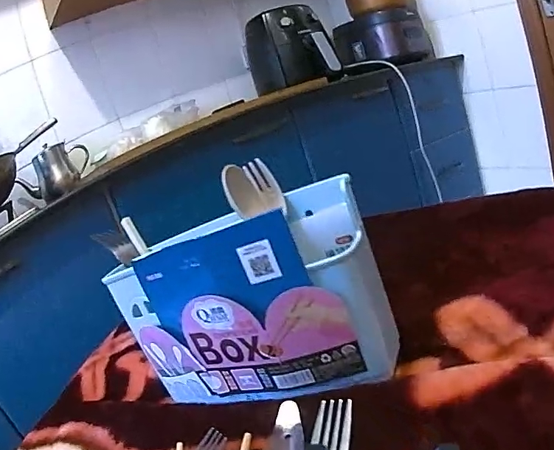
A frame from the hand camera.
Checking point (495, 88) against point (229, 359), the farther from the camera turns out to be point (495, 88).
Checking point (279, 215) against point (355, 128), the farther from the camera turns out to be point (355, 128).
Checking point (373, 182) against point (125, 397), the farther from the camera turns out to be point (373, 182).
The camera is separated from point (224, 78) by 1537 mm.
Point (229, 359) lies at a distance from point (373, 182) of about 1018 mm.
